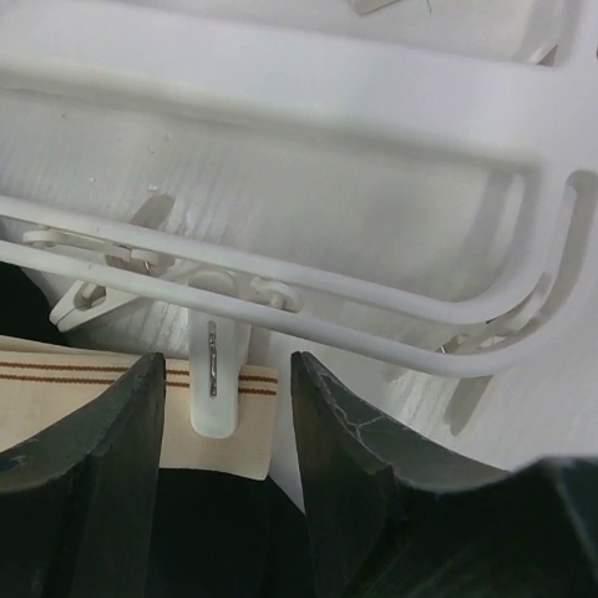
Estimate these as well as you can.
Estimate the distance from the camera to the white clip seen at (x=217, y=333).
A: 10.5 cm
B: 6.9 cm
C: 15.8 cm
C
